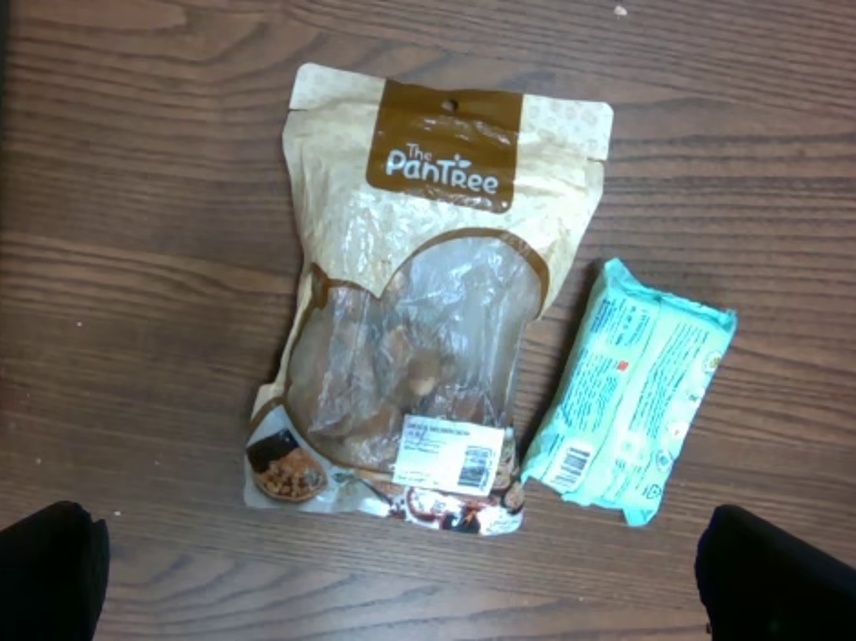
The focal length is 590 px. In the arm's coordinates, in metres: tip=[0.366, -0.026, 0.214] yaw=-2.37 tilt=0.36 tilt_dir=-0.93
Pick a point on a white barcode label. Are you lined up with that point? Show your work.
White barcode label: pixel (565, 479)
Spot straight below the gripper: (365, 359)
Error right in the image ≈ 0.104 m
Error up in the image ≈ -0.065 m
Image right, in the arm's axes = (cos(yaw), sin(yaw)) = (cos(-2.37), sin(-2.37)) = (-0.717, -0.697)
Image up, in the arm's axes = (-sin(yaw), cos(yaw)) = (0.697, -0.717)
Move = error right × image right + error up × image up = 0.104 × (-0.717, -0.697) + (-0.065) × (0.697, -0.717) = (-0.120, -0.026) m
Target = tip + move = (0.366, -0.026) + (-0.120, -0.026) = (0.246, -0.052) m
Length of the move = √((-0.120)² + (-0.026)²) = 0.123 m
Lined up (within 0.02 m)? 0.123 ≥ 0.02, so no
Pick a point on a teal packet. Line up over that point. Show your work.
Teal packet: pixel (654, 337)
Spot straight below the gripper: (365, 359)
Error right in the image ≈ 0.143 m
Error up in the image ≈ 0.010 m
Image right, in the arm's axes = (cos(yaw), sin(yaw)) = (cos(-2.37), sin(-2.37)) = (-0.717, -0.697)
Image up, in the arm's axes = (-sin(yaw), cos(yaw)) = (0.697, -0.717)
Move = error right × image right + error up × image up = 0.143 × (-0.717, -0.697) + 0.010 × (0.697, -0.717) = (-0.096, -0.107) m
Target = tip + move = (0.366, -0.026) + (-0.096, -0.107) = (0.270, -0.133) m
Length of the move = √((-0.096)² + (-0.107)²) = 0.144 m
Lined up before the move (within 0.02 m)? 0.144 ≥ 0.02, so no
